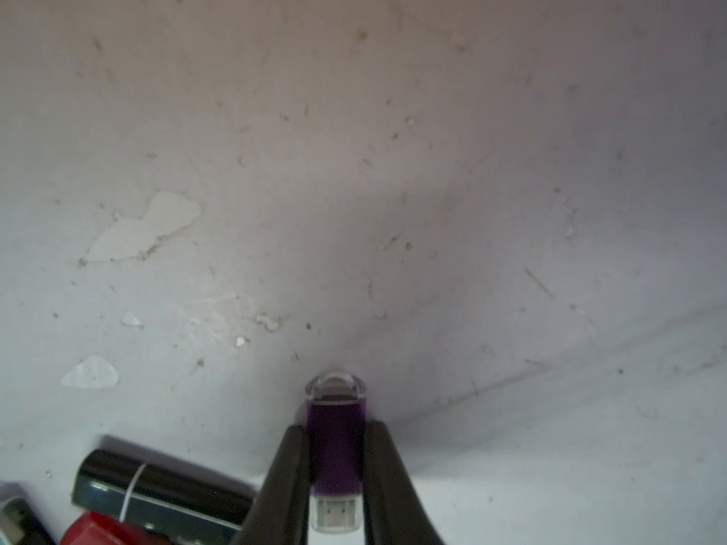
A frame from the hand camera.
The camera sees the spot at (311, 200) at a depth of 0.08 metres.
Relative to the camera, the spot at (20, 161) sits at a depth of 0.07 metres.
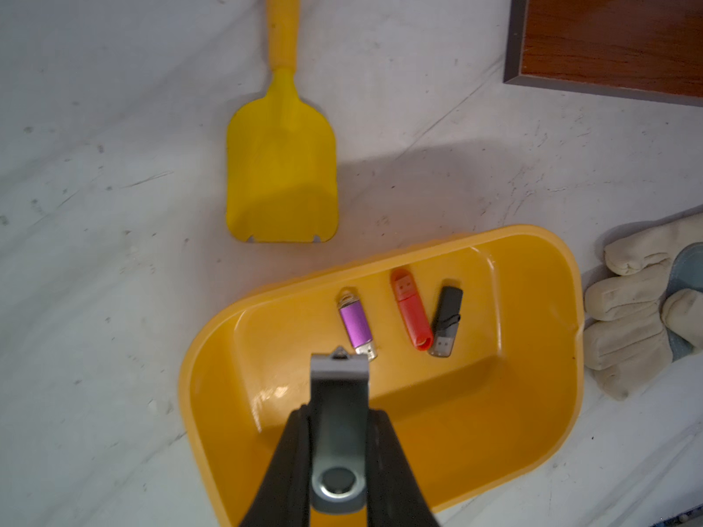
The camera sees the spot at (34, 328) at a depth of 0.18 metres.
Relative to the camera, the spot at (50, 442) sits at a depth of 0.20 metres.
